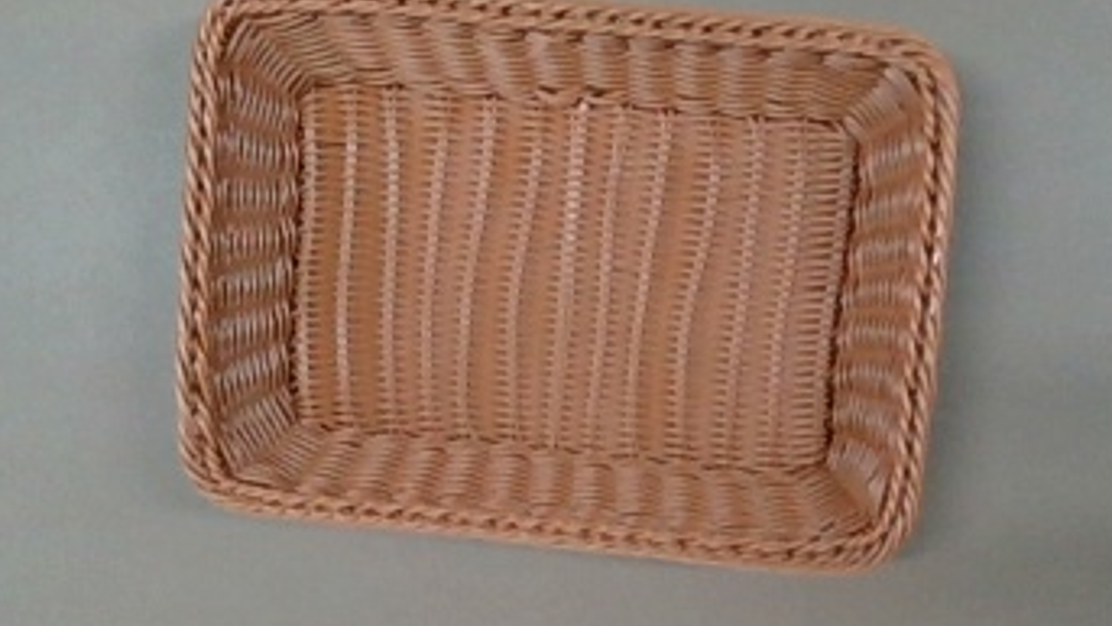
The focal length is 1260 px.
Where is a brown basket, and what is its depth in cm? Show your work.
Pixel: (549, 11)
Edges: (180, 240), (942, 308)
Size in the image = √((942 − 180)² + (308 − 240)²) = 765 px
Physical size ≈ 34.5 cm
Depth = focal length × physical size ÷ size in the image = 1260 × 34.5 ÷ 765 = 56.8 cm
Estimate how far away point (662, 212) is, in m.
0.616
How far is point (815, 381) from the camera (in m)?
0.622
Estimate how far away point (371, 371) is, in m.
0.630
